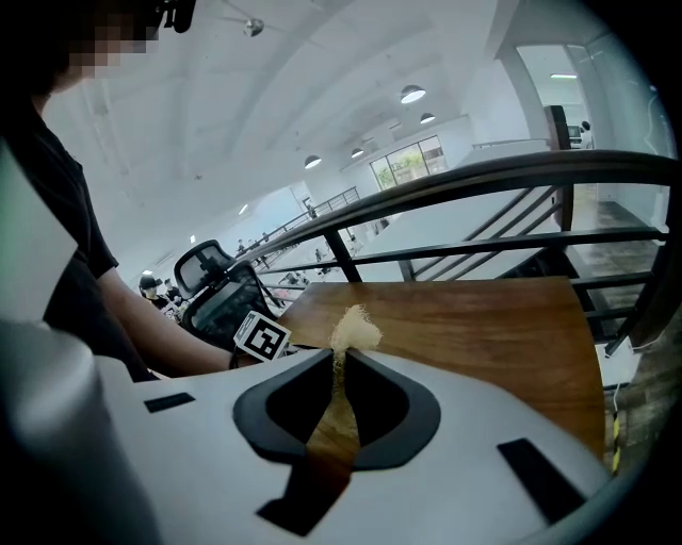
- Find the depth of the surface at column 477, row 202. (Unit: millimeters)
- 1299 millimeters
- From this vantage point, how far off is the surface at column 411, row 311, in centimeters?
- 40.6 centimeters
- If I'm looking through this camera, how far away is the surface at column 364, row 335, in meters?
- 0.111 meters
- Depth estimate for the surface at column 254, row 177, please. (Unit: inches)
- 160.0 inches
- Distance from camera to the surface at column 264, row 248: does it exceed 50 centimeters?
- Yes
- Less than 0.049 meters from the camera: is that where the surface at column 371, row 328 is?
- No
